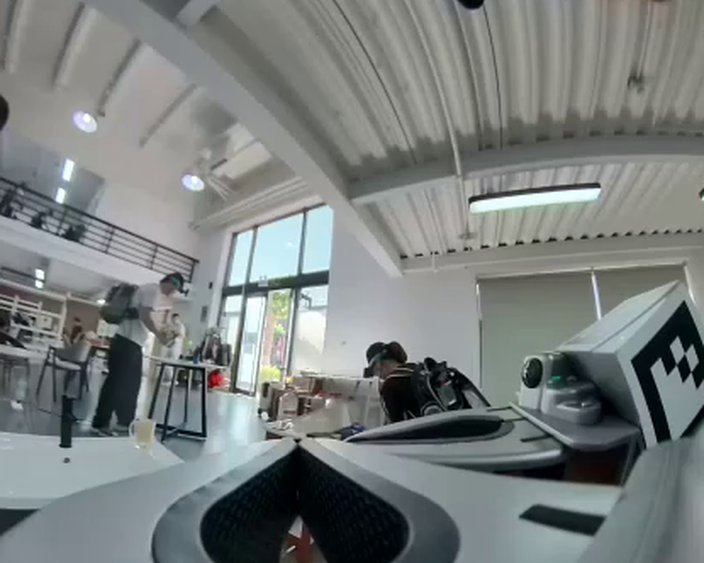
At which pixel can you see the cup, and how far away, in m? If something is missing from the image, reply not visible. (145, 431), 0.63 m
